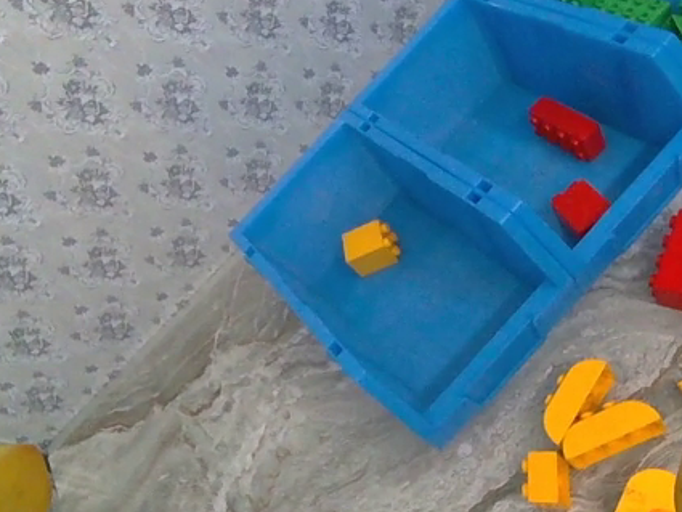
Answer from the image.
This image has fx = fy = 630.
Query: What's the distance to the bin seen at 469,408 from the camera position? I need it in metres. Reply in plain English.
Result: About 0.450 m from the camera.
Query: Which is farther out, the spot at 113,495 or the spot at 647,60? Reply in plain English.
Result: The spot at 113,495 is more distant.
Query: The spot at 81,280 is less than 1 m from camera, true? Yes or no?
Result: yes
